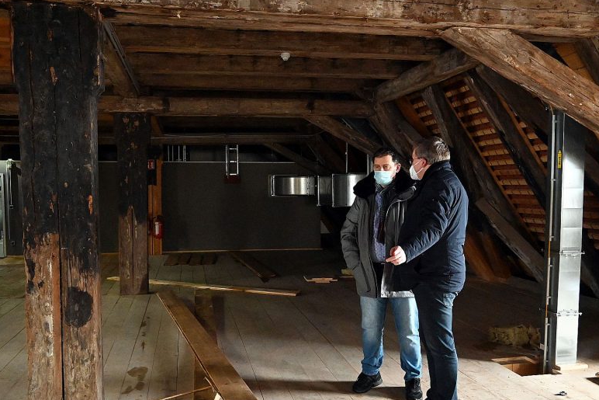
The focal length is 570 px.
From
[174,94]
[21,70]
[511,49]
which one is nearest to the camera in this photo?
[21,70]

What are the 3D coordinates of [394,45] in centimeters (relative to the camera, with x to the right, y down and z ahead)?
(78, -127, 476)

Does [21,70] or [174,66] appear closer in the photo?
[21,70]

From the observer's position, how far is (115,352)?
14.2 feet

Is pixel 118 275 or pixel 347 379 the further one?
pixel 118 275

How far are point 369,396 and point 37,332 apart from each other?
1.88 meters

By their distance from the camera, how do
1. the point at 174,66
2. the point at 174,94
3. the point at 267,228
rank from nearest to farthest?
the point at 174,66
the point at 174,94
the point at 267,228

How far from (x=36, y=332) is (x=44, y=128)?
979 mm

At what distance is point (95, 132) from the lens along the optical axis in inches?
112

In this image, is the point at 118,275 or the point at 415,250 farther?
the point at 118,275

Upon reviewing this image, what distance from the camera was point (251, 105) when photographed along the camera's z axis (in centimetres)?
667

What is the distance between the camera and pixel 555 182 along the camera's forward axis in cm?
378

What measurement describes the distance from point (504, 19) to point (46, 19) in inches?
96.4

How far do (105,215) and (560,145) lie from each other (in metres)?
9.38

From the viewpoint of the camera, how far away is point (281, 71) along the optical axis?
17.7ft

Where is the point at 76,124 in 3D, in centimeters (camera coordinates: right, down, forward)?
(-107, -36, 275)

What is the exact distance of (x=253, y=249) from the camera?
1178 centimetres

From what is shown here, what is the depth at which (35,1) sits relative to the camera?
271 centimetres

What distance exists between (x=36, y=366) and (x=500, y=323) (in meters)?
3.94

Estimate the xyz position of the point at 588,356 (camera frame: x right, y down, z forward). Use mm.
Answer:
(2135, 1153, 4191)

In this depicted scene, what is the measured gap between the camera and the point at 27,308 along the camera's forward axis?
2.72m

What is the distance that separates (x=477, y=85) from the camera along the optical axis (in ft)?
16.4

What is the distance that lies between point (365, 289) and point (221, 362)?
99 cm
